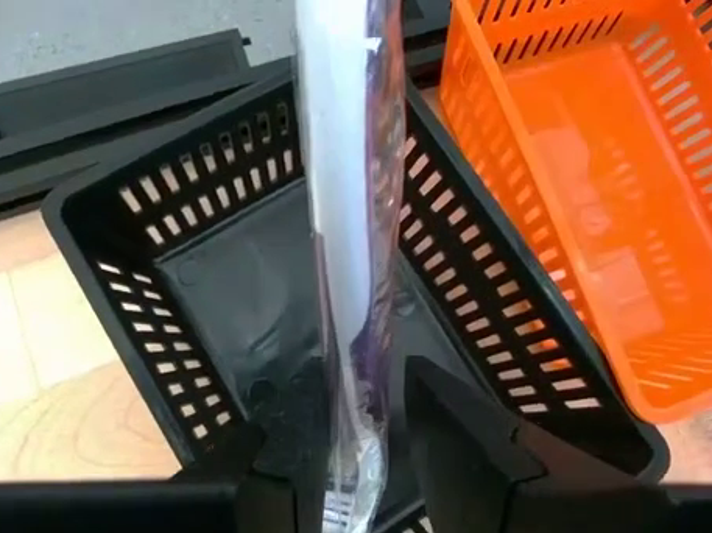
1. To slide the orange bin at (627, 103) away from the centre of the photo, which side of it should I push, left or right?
Left
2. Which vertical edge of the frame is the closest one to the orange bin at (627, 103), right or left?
Right
